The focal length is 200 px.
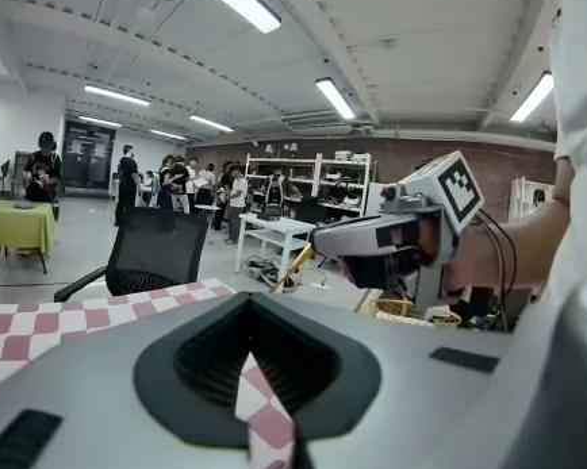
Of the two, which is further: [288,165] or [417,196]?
[288,165]

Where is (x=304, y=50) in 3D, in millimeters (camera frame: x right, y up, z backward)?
(267, 2184, -1912)

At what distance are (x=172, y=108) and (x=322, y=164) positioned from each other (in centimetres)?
371.4

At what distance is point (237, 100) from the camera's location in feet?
11.030

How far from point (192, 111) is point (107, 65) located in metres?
2.270

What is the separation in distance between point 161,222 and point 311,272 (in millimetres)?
2522

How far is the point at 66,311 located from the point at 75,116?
20.625 feet

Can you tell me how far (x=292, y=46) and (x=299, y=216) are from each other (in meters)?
2.899

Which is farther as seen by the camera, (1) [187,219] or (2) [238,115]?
(2) [238,115]

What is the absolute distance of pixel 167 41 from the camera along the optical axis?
4.922 ft

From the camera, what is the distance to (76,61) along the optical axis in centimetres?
129.0

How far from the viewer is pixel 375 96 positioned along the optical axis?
9.535 feet

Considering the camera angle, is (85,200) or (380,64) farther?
(85,200)

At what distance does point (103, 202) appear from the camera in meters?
4.164

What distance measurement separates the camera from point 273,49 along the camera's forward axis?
74.64 inches

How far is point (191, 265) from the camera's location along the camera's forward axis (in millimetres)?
885

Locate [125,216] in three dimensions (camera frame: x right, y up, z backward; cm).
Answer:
(-86.4, 6.0, -83.3)

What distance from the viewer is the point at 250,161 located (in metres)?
4.720

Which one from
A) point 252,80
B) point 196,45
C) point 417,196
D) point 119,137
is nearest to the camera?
point 417,196

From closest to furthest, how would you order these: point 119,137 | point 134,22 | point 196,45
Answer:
point 134,22, point 196,45, point 119,137

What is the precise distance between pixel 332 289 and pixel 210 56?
355.9 cm

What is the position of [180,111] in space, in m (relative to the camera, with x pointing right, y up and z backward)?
(-2.568, 2.877, -3.723)

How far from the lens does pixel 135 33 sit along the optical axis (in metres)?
1.210
